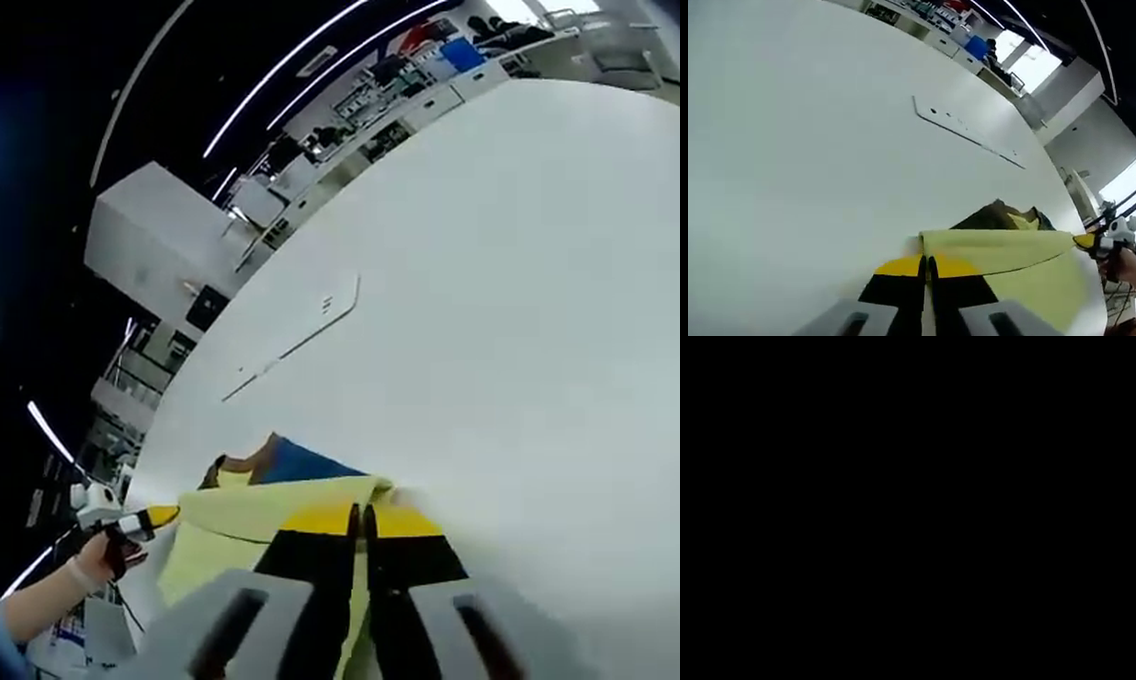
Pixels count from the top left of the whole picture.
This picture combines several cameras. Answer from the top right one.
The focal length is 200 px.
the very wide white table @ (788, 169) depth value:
4.4 inches.
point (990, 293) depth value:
2.5 inches.
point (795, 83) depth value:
6.4 inches.
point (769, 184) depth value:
3.9 inches.
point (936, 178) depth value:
7.5 inches.
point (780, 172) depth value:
4.3 inches.
